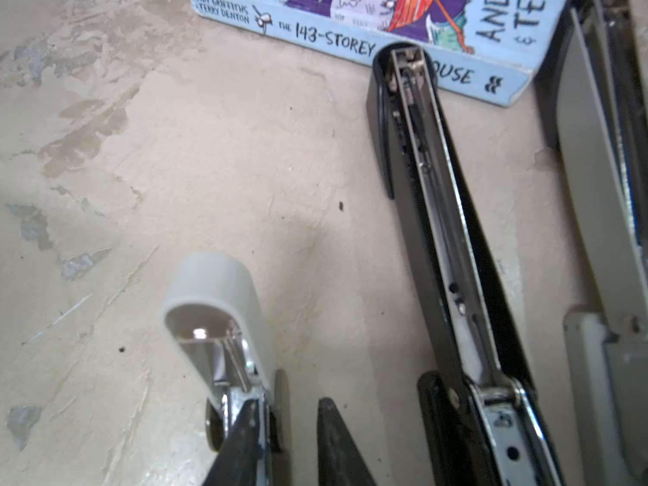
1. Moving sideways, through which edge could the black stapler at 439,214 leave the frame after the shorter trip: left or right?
right
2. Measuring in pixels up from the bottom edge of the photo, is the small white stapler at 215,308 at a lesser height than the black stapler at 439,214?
yes
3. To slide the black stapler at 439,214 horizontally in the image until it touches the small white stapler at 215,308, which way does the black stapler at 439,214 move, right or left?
left
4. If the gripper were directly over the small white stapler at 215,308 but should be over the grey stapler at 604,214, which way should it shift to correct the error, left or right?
right
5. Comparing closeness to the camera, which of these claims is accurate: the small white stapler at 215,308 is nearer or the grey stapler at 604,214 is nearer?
the small white stapler is nearer
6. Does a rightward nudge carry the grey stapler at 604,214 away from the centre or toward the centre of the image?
away from the centre
